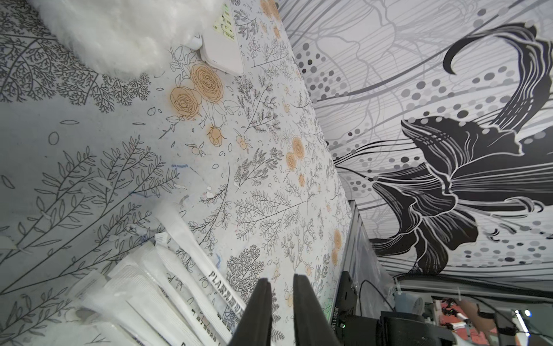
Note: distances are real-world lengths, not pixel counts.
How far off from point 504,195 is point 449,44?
1.031 feet

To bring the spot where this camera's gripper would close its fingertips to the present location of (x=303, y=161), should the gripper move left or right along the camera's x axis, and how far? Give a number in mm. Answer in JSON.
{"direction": "right", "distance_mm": 44}

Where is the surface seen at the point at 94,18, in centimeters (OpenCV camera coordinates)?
(-10.1, -7.9, 10.6)

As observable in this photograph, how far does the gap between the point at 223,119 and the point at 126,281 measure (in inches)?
6.23

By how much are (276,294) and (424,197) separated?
0.445 metres

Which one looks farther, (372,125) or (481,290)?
(481,290)

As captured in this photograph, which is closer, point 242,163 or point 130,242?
point 130,242

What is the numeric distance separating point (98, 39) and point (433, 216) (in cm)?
64.5

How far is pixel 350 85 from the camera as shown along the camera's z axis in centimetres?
45.6

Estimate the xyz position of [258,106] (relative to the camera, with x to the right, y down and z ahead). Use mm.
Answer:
(-31, -91, 281)

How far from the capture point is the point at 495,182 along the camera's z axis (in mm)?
408

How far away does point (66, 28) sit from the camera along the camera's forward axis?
0.104 metres

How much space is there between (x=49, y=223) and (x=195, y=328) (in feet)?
0.365

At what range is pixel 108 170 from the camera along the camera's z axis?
0.128 m

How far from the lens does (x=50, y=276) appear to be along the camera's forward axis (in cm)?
10.0

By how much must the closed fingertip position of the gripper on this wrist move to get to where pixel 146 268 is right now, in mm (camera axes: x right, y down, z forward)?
(-88, 7, 33)

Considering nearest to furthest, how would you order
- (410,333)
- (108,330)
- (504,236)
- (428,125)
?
(108,330) < (410,333) < (428,125) < (504,236)

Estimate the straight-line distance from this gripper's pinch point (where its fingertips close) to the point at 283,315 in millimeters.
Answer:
182

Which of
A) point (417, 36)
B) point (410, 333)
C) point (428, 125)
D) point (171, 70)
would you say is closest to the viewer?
point (171, 70)

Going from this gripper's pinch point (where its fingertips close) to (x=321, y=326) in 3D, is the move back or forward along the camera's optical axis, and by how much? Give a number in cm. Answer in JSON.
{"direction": "back", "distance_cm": 3.1}

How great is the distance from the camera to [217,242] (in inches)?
7.23

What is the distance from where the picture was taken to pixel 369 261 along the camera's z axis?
1.840ft

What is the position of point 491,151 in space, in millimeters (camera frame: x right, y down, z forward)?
(422, -42, 389)

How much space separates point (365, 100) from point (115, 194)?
0.477 m

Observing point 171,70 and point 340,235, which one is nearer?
point 171,70

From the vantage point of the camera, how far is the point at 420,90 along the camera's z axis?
398 millimetres

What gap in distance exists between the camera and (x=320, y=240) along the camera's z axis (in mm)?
357
